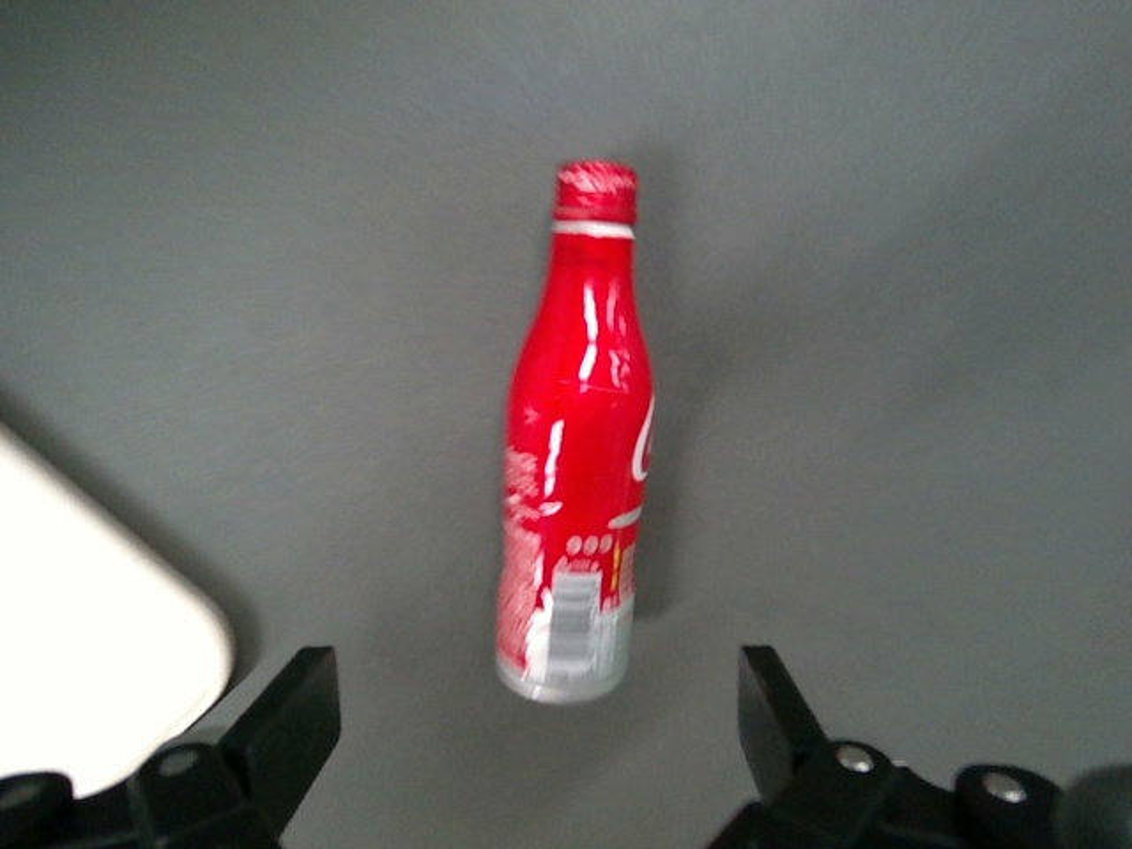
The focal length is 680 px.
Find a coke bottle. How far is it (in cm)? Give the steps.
Pixel: (575, 460)
Edge pixels: (559, 704), (597, 161)
Size in pixels = √((597 - 559)² + (704 - 161)²) = 544 px
Physical size ≈ 16.8 cm
Depth = focal length · physical size / size in pixels = 680 · 16.8 / 544 = 21.0 cm
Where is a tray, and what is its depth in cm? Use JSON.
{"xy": [87, 611], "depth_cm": 27.6}
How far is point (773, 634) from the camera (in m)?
0.28
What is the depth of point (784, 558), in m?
0.28
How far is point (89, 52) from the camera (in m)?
0.23
